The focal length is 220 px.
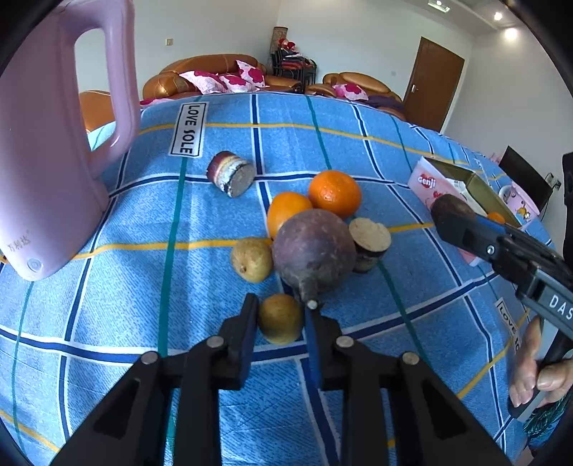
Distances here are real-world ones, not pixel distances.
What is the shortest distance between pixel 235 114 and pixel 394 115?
3.187 meters

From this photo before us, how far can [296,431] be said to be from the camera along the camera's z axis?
79 millimetres

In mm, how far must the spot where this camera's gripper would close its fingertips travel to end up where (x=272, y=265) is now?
23

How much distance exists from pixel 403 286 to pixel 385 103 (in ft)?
11.524

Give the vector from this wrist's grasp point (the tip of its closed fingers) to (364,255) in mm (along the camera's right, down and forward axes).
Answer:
(54, -29, 3)

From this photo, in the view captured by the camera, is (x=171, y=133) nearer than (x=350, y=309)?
No

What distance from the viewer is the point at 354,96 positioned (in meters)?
2.495

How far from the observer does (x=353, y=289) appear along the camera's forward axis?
0.141m

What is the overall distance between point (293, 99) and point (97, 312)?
1.056 ft

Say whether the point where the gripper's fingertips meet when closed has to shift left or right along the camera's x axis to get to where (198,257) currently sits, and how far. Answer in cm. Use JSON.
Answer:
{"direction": "left", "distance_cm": 5.5}

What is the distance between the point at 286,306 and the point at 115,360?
0.345 ft

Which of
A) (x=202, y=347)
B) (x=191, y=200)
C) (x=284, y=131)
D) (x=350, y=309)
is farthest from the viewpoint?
(x=284, y=131)

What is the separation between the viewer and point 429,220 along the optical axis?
202 millimetres

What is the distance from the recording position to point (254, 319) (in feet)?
0.335

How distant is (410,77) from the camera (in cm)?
248.1

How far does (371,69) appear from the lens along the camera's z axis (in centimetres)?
264.3

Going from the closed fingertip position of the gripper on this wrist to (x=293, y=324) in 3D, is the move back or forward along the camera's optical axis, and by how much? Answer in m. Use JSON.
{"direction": "back", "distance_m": 0.027}

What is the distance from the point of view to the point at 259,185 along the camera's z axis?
0.199 metres

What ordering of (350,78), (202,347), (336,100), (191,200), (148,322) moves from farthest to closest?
1. (350,78)
2. (336,100)
3. (191,200)
4. (148,322)
5. (202,347)

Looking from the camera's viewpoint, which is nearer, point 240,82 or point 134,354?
point 134,354

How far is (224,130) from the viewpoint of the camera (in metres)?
0.217

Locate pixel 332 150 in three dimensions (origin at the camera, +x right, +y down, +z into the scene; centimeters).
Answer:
(6.3, -11.5, 24.2)

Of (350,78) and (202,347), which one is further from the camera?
(350,78)

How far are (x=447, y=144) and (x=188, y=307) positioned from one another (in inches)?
19.79

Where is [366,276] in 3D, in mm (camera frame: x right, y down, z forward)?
(62, 22, 150)

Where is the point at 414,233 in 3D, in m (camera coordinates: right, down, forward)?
(0.131, -0.012, 0.184)

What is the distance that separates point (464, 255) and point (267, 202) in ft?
0.688
